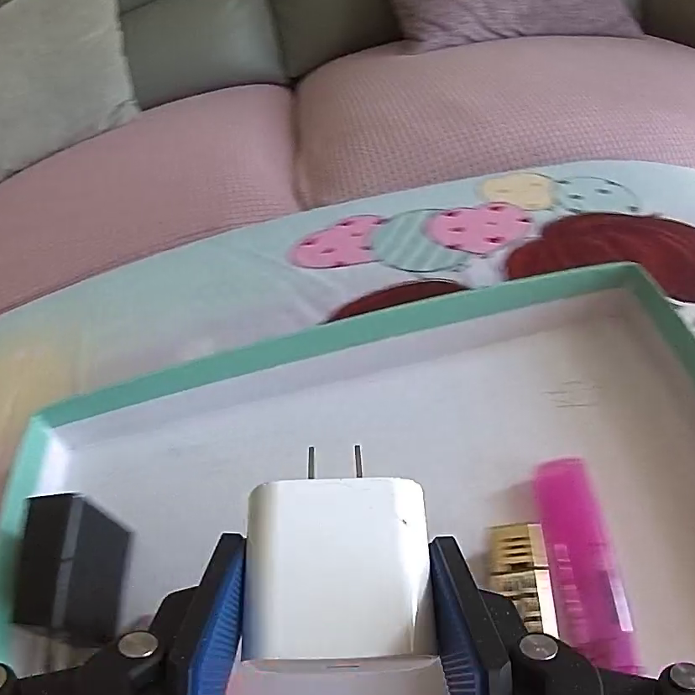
> If the lens is focused on the black rectangular block at (71, 568), should I tell the photographer to turn the focus farther or nearer to sharpen the white square plug-in charger?
Options: farther | nearer
nearer
> Does reaching the black rectangular block at (71, 568) with the camera take a longer move than reaching the white square plug-in charger?
Options: yes | no
yes
> Putting the black rectangular block at (71, 568) into the spot the white square plug-in charger currently occupies means moving it which way in the image, right or left?
Options: right | left
right
> Compared with the spot now at the image centre, does the translucent pink tube slip out of the picture later or earlier when the camera turns right?
Options: later | earlier
later
> Dragging the mouse pointer from the white square plug-in charger to the black rectangular block at (71, 568) in this image, which way would it move, right or left?
Options: left | right
left
